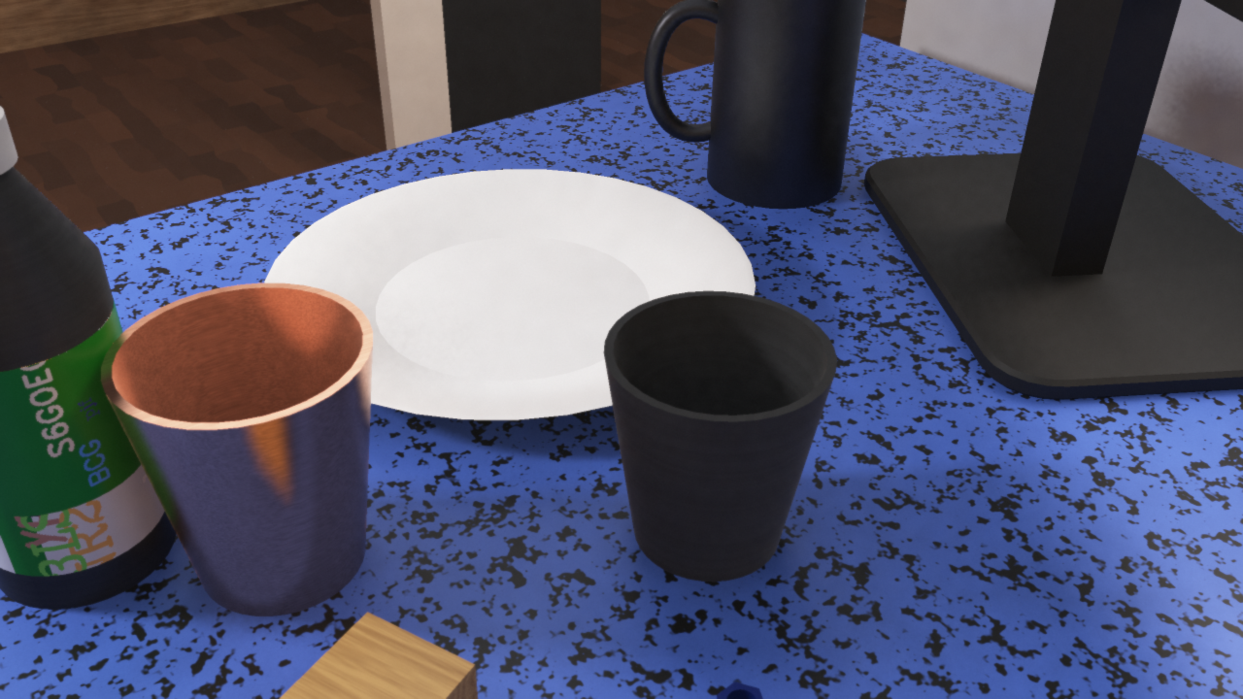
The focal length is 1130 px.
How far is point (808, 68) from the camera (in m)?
0.56
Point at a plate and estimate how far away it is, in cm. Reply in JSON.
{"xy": [507, 283], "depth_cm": 52.6}
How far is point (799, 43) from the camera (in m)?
0.55
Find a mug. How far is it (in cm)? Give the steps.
Position in the image: (769, 95)
Opposite edges: (649, 104), (852, 104)
Apparent span = 852 - 649 = 203 px
Physical span ≈ 10.6 cm
Distance = focal length * physical span / apparent span = 1130 * 10.6 / 203 = 59.0 cm
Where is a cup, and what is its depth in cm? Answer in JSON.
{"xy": [264, 475], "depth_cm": 31.9}
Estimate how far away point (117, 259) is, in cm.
54.8
